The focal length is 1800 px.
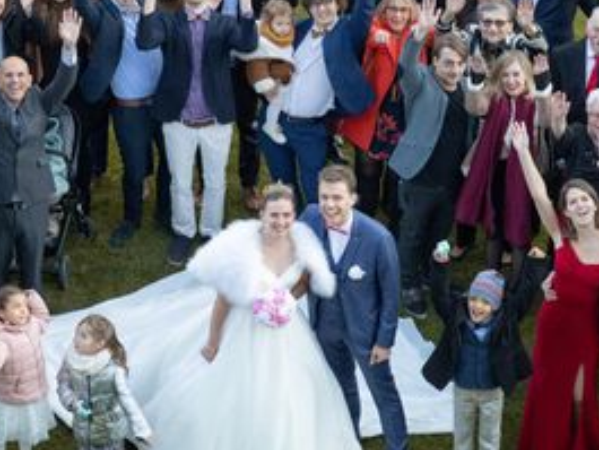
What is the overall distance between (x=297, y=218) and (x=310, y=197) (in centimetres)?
133

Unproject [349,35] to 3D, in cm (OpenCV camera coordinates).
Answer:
(28, -105, 994)

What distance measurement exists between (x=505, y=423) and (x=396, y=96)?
6.34 ft

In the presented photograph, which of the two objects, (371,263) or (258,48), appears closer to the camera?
(371,263)

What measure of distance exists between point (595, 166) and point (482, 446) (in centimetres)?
173

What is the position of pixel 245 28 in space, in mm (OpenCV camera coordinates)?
(-305, -1106, 10076)

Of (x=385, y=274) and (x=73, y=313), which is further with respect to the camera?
(x=73, y=313)

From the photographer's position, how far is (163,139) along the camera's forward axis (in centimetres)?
1042

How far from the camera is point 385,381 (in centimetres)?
853

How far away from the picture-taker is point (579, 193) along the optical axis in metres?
8.35

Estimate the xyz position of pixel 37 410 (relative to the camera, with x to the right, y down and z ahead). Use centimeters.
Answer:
(-124, 87, 850)

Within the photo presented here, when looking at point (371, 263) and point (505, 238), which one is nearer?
point (371, 263)

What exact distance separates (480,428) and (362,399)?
90 cm

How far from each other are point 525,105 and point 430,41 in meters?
0.79

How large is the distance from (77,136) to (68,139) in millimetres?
383

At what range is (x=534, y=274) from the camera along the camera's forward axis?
8501mm

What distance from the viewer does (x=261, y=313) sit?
8.21 metres

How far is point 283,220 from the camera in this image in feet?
26.8

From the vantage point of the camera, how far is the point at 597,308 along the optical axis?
8572mm

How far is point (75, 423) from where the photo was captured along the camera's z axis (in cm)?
844

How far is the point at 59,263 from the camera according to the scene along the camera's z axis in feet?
33.4
